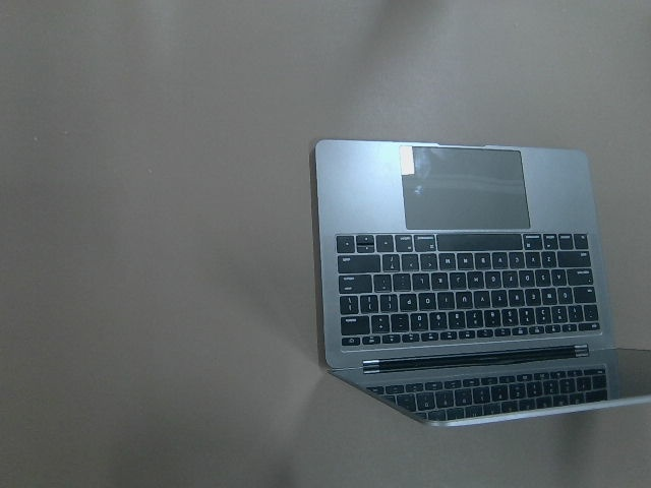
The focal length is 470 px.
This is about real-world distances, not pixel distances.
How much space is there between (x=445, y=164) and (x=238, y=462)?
1.097 ft

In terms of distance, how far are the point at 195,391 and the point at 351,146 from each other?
262 millimetres

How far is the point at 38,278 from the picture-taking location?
381 mm

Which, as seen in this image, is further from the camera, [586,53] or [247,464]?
[586,53]

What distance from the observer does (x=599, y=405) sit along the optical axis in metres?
0.237

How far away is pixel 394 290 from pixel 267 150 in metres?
0.176

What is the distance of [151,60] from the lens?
43.2 cm

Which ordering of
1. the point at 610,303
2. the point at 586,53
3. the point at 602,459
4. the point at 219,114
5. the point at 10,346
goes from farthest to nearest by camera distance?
1. the point at 586,53
2. the point at 610,303
3. the point at 602,459
4. the point at 219,114
5. the point at 10,346

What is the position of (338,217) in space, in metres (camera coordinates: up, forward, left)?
(0.028, 0.440, -0.011)

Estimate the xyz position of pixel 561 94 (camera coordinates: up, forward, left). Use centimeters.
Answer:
(17.3, 53.5, -26.7)

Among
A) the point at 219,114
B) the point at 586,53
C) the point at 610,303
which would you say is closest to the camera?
the point at 219,114

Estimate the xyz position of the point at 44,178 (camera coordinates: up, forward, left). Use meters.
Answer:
(0.057, 0.394, 0.235)

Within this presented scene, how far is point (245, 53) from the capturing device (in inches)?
17.90

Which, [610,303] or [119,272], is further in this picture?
[610,303]

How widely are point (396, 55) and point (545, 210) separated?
0.737 feet

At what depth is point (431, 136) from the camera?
0.486 metres

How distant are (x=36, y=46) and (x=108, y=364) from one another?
0.283 metres

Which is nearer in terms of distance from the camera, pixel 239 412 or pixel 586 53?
pixel 239 412

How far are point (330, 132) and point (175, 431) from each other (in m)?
0.300

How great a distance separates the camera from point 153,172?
41.5 centimetres

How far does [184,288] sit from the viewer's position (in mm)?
405

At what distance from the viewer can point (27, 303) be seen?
376 mm

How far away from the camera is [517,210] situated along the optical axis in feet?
1.587
